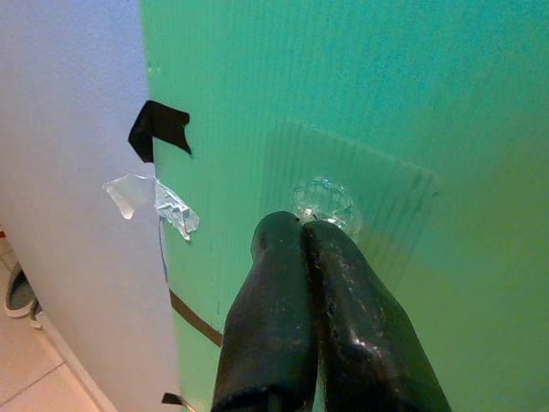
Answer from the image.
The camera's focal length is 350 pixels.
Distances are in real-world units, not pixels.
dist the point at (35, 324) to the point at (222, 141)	112cm
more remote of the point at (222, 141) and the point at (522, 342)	the point at (222, 141)
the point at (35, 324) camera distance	96cm
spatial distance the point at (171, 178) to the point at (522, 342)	15cm
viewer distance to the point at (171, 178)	17cm
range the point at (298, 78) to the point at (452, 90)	4cm
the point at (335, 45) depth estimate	9cm
